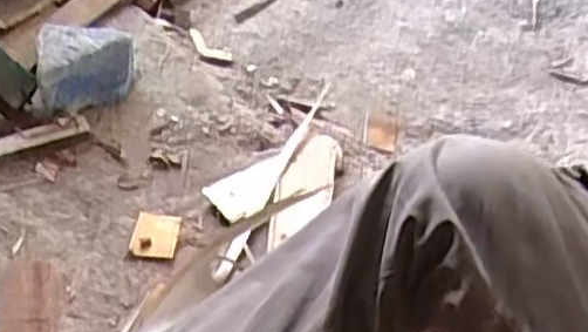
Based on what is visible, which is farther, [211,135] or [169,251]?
[211,135]

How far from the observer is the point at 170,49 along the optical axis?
3.973 feet

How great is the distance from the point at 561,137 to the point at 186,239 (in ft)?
1.864

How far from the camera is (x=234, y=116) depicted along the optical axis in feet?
3.622

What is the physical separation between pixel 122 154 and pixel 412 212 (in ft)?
1.920

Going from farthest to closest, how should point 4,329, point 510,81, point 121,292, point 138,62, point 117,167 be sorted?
point 510,81
point 138,62
point 117,167
point 121,292
point 4,329

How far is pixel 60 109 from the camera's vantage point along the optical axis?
105.4 cm

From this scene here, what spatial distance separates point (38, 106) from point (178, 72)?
0.701ft

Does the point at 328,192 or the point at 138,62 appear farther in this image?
the point at 138,62

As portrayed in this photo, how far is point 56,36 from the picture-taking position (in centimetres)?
106.4

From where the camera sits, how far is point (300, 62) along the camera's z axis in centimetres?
125.5

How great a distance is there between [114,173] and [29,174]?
0.109m

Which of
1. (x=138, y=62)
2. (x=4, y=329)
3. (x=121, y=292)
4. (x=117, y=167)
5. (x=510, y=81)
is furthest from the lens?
(x=510, y=81)

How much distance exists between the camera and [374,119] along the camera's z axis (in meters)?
1.190

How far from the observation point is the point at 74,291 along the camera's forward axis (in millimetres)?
889

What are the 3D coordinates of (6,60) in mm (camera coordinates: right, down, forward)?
(-382, -142, 1046)

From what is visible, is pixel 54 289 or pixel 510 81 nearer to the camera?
pixel 54 289

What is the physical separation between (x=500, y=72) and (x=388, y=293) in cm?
84.5

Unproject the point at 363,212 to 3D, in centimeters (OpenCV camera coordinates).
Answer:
(4.7, 3.2, 56.0)

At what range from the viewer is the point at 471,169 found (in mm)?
547

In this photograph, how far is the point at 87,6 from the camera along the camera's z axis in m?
1.232

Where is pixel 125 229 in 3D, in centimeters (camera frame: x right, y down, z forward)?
(-20.3, 7.6, 95.3)

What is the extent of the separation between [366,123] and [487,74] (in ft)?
0.776
